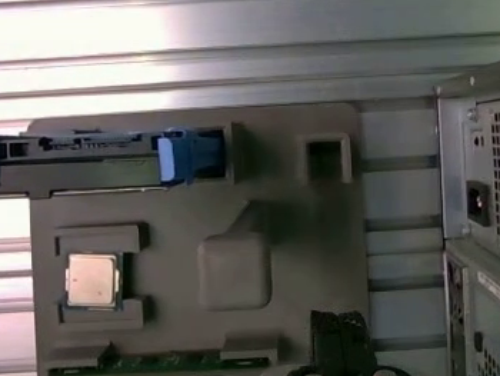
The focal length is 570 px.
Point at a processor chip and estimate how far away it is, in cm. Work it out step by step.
Position in the image: (93, 273)
Opposite edges: (66, 280), (120, 280)
Size in the image = 120 - 66 = 54 px
Real size ~ 3.4 cm
Distance from the camera = focal length * real size / size in the image = 570 * 3.4 / 54 = 35.9 cm
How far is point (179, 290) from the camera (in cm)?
36.8
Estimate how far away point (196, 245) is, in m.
0.37
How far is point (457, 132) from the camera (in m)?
0.37
